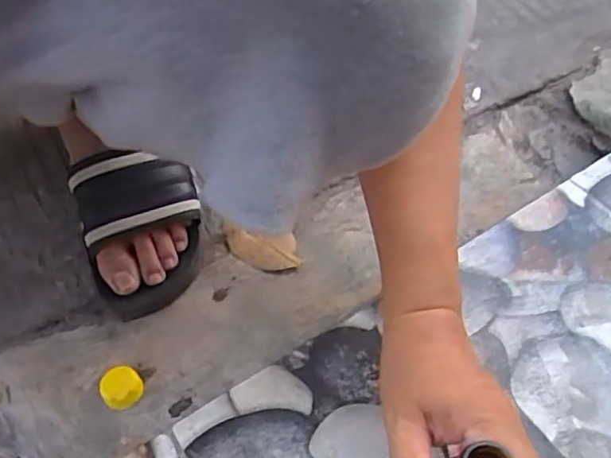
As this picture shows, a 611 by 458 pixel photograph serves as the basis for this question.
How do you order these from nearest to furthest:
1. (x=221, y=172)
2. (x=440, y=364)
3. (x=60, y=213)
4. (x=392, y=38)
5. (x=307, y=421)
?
1. (x=392, y=38)
2. (x=221, y=172)
3. (x=440, y=364)
4. (x=307, y=421)
5. (x=60, y=213)

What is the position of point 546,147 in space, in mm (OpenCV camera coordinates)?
(259, -88, 688)

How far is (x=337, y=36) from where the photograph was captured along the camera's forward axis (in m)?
0.21

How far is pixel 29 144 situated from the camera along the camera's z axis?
61.8cm

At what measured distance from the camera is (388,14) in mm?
216

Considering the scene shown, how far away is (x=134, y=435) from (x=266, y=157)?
303mm

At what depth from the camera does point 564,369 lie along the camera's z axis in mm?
461

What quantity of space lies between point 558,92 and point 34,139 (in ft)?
1.81

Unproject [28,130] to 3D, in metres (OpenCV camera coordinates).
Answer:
(-0.280, -0.100, 0.625)

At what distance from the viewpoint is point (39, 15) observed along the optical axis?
27.5 centimetres

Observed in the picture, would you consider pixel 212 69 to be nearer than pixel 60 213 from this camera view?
Yes

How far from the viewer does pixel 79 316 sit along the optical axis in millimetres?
531

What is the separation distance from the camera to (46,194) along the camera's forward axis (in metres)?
0.59

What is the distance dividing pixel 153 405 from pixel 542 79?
535mm

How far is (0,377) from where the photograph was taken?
0.50 metres

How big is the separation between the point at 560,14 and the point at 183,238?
54.7cm

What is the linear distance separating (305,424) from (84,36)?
301 mm

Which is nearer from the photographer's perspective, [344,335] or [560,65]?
[344,335]

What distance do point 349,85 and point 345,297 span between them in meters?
0.31

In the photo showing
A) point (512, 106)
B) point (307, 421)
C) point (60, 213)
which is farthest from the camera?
point (512, 106)

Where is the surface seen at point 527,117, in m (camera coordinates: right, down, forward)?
(0.240, -0.121, 0.694)

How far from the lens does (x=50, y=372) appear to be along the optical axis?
1.623 ft

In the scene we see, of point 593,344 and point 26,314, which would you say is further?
point 26,314
